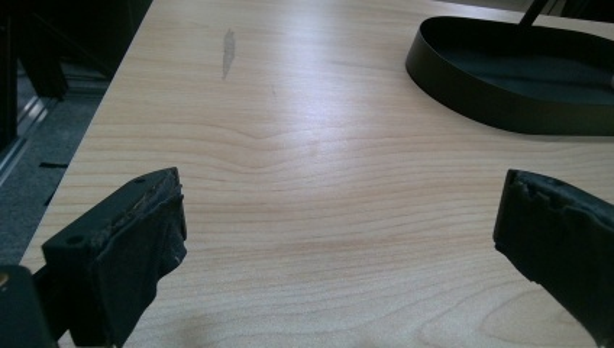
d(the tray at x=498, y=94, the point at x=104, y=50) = 1.483 m.
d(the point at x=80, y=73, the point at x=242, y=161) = 1.542 m.
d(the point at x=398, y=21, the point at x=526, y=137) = 0.226 m.
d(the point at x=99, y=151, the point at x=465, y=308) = 0.193 m.
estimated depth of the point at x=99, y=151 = 0.164 m.
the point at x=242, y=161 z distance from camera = 0.176 m.
